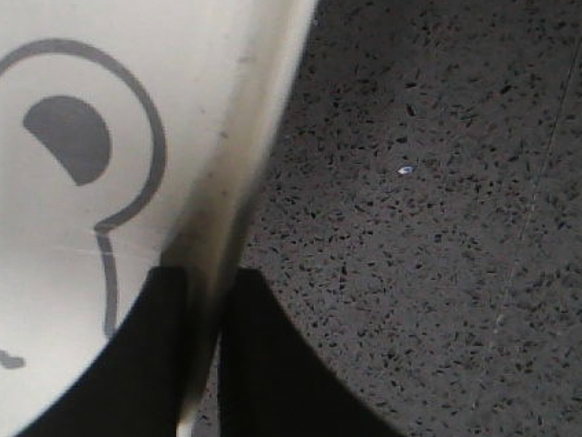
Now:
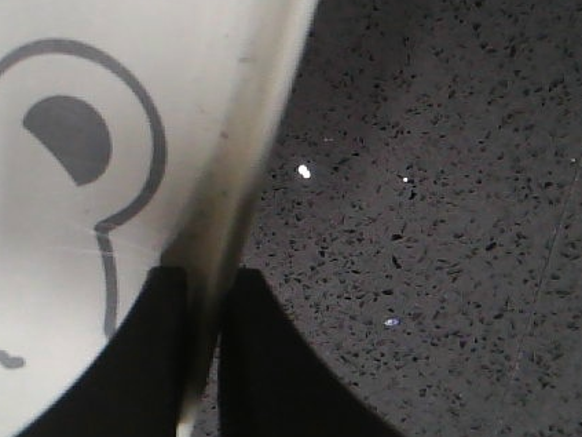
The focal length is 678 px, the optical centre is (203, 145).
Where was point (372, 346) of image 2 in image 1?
[386, 195]
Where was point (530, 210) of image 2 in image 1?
[544, 53]
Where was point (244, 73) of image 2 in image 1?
moved
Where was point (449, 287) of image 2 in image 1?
[463, 133]
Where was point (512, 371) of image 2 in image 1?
[527, 215]
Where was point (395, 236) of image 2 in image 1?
[409, 84]
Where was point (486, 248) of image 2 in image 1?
[500, 93]
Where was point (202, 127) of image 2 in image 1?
moved
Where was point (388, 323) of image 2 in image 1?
[403, 171]
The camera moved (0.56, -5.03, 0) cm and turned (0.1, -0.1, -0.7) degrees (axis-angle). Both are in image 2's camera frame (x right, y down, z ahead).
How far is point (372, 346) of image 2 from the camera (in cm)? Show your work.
Match in image 1: (386, 195)
Lens distortion: small
Without the rotation = (386, 195) rotated by (-0.1, 0.1, 0.7) degrees = (387, 198)
Disparity in y = 198 - 346 = -148 px
Pixels from centre = 198 - 145 = 53 px
Depth = (focal length · move down - pixels from centre · move ahead) / disparity = (678 · (-5.03) - 53 · 0) / (-148) = (-3410.34 - 0) / (-148) = -3410.34 / (-148) = 23.0 cm
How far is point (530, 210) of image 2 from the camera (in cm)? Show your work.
Match in image 1: (544, 53)
Lens distortion: small
Without the rotation = (544, 53) rotated by (-0.1, 0.1, 0.7) degrees = (546, 58)
Disparity in y = 58 - 210 = -152 px
Pixels from centre = 58 - 145 = -87 px
Depth = (focal length · move down - pixels from centre · move ahead) / disparity = (678 · (-5.03) - (-87) · 0) / (-152) = (-3410.34 - 0) / (-152) = -3410.34 / (-152) = 22.4 cm
